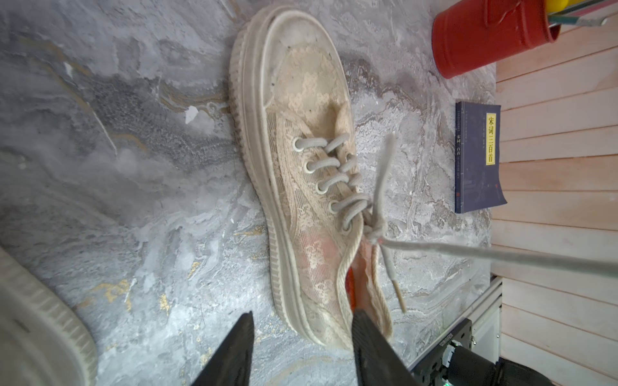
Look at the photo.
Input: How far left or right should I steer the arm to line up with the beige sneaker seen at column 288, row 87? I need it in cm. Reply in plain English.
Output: Roughly 1.0cm to the left.
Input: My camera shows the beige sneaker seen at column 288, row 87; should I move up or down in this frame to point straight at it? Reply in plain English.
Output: Up, as the camera sees it.
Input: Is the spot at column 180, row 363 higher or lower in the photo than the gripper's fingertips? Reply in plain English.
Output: In the photo, the spot at column 180, row 363 appears lower than the gripper's fingertips.
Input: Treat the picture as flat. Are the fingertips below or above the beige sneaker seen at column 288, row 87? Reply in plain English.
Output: The fingertips appear below the beige sneaker seen at column 288, row 87 in the picture.
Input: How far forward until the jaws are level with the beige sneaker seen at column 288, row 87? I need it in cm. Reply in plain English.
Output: Around 10.2cm to go.
